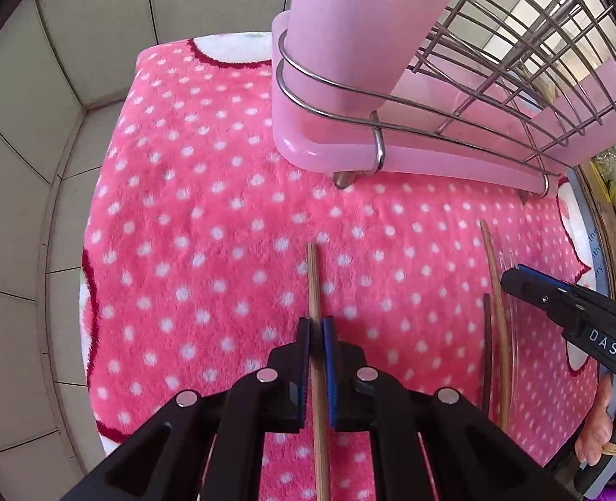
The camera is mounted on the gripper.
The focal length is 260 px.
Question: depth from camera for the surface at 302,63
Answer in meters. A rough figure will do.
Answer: 0.09 m

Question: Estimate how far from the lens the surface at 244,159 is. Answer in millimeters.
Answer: 144 mm

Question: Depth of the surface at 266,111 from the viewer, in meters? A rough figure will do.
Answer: 0.16 m

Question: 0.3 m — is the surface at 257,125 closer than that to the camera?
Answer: yes

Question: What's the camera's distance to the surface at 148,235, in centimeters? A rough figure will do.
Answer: 12 cm

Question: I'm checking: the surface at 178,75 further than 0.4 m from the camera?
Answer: no

